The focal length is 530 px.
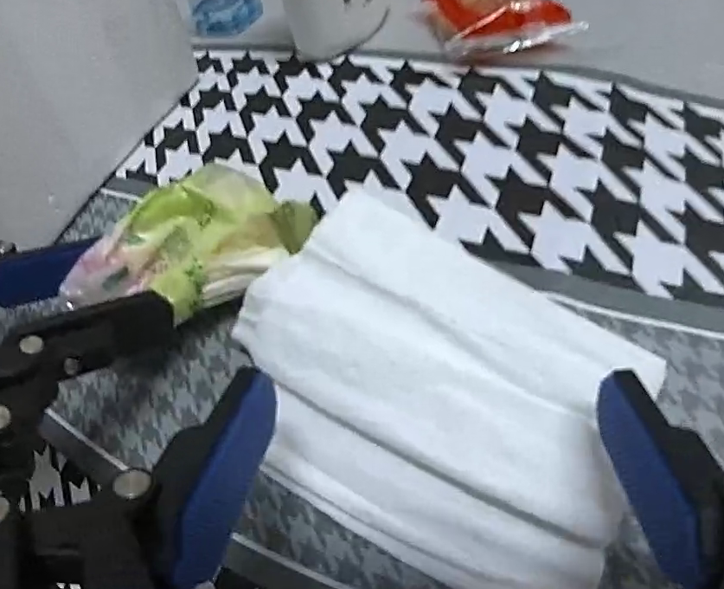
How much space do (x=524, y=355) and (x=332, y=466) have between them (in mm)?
60

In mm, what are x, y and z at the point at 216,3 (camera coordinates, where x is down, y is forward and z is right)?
(-189, 307, -103)

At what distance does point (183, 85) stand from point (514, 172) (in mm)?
198

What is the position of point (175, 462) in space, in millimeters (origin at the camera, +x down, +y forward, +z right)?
(30, 88, -34)

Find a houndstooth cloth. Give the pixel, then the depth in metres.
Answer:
(521, 165), 0.199 metres

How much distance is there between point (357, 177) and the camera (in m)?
0.213

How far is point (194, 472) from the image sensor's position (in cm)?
8.5

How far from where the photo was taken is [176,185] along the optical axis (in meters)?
0.170

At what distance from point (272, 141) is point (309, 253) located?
0.318 feet

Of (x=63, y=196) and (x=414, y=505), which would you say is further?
(x=63, y=196)

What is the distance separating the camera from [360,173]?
8.40 inches

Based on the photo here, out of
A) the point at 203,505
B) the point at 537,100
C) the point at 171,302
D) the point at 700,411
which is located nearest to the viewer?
the point at 203,505

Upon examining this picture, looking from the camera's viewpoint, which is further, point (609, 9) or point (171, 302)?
point (609, 9)

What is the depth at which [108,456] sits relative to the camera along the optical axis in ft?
0.532

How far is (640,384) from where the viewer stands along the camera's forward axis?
10.0cm

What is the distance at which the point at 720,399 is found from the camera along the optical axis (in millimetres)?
128

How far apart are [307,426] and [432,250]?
0.210 feet

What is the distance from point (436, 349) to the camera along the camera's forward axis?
14.2cm
